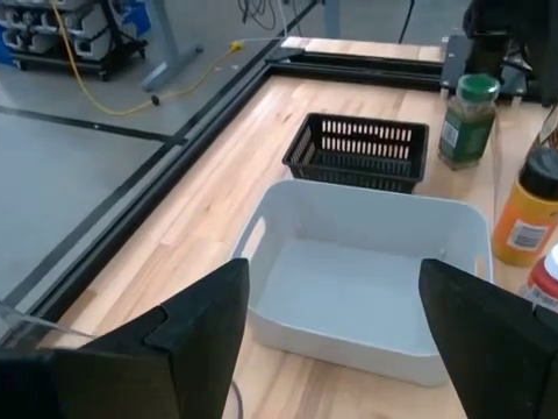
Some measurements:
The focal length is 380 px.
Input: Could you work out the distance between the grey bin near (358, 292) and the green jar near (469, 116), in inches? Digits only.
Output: 9.5
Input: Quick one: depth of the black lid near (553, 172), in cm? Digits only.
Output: 28.5
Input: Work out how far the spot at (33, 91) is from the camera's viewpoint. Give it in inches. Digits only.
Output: 107.3
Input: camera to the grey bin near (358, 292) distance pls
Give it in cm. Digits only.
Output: 35.5
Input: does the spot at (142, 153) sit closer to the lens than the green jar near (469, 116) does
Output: No
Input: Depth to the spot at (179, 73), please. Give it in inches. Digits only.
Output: 107.7
